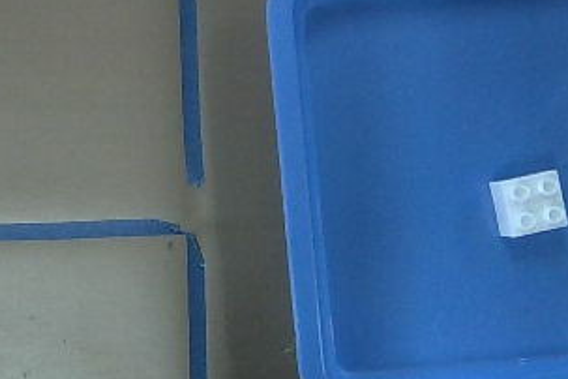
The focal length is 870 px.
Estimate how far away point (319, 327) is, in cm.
47.7
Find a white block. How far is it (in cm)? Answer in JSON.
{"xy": [529, 205], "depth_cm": 48.6}
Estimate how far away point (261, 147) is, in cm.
50.9
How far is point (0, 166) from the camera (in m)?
0.512
